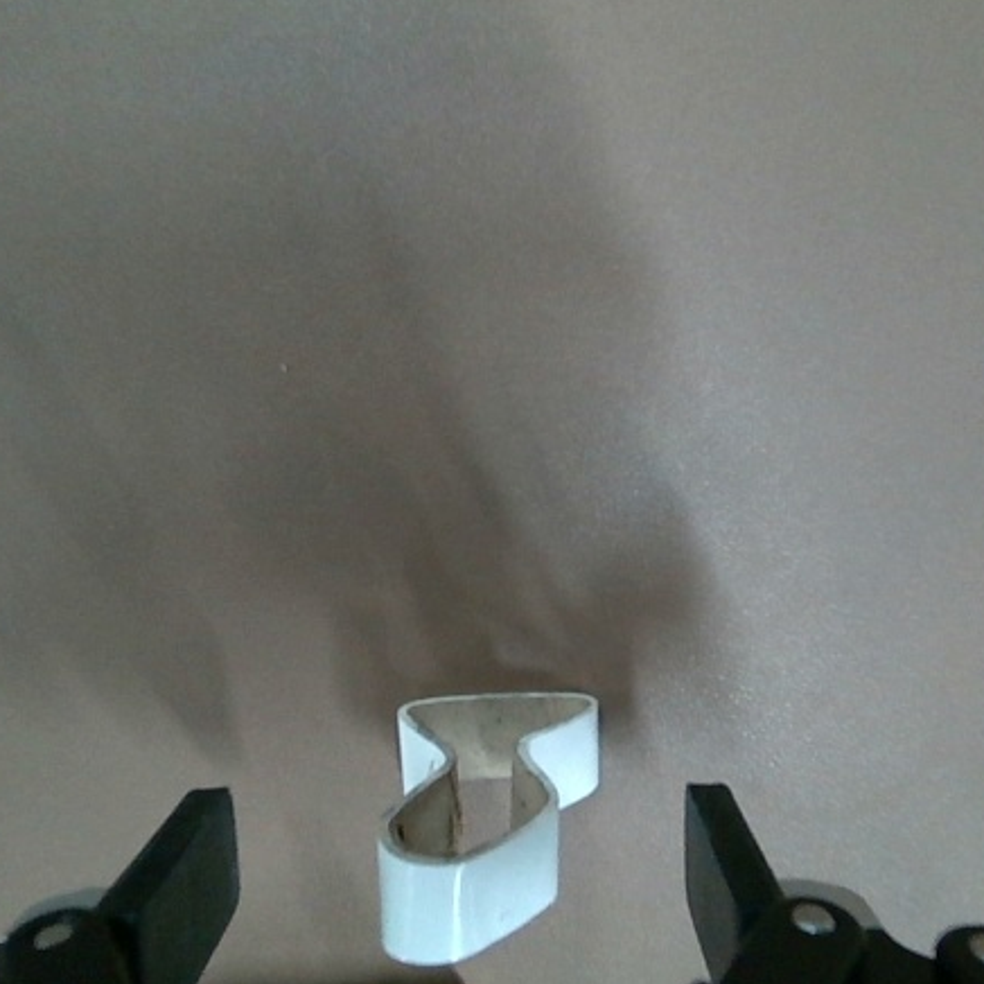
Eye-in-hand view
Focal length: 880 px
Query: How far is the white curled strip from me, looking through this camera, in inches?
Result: 5.0 in
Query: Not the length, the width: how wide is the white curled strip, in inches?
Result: 1.1 in
